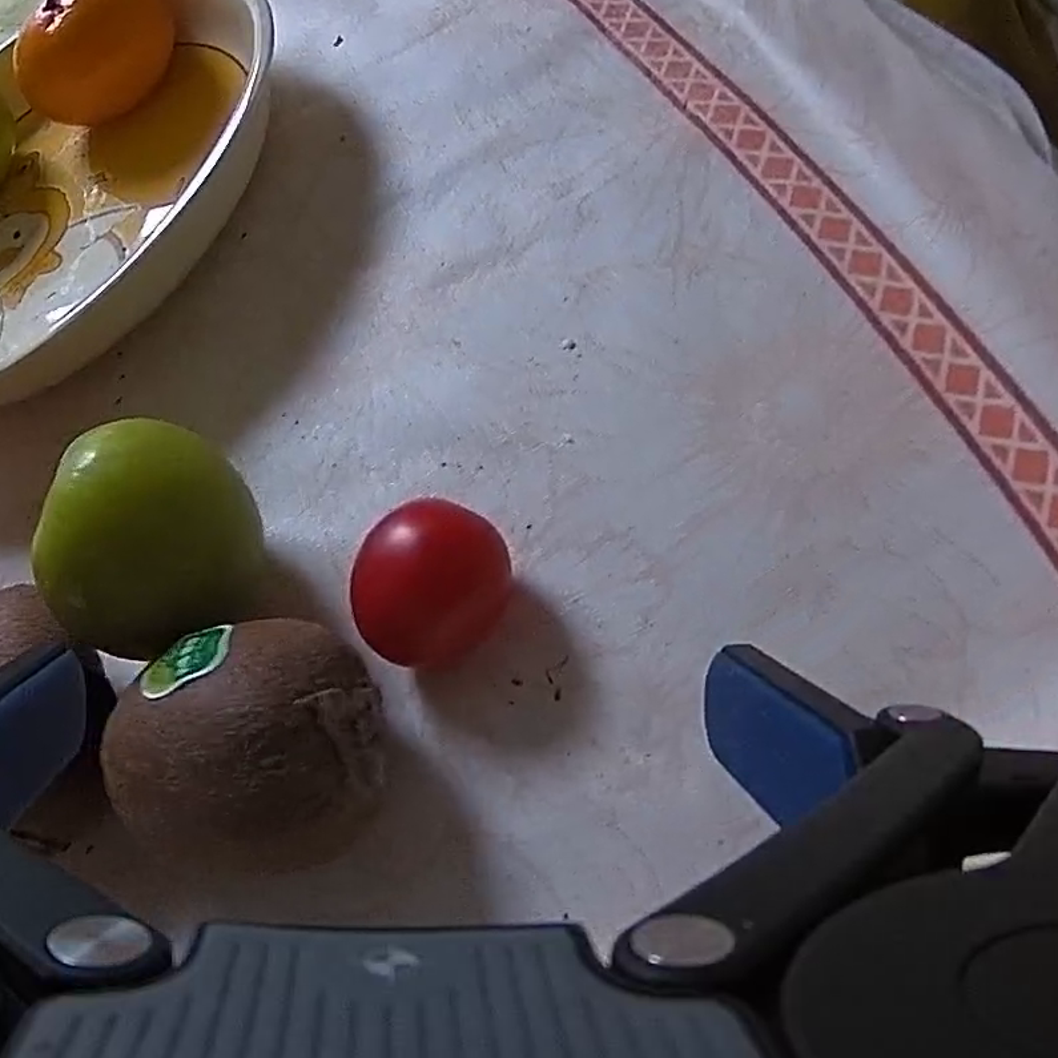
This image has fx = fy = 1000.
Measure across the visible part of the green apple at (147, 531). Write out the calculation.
Actual size ≈ 5.2 cm
Opposite edges: (34, 581), (248, 488)
Size in the image = sqrt((248 - 34)^2 + (581 - 488)^2) = 233 px
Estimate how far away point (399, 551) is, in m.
0.19
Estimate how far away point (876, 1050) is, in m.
0.04
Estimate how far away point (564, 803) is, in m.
0.17
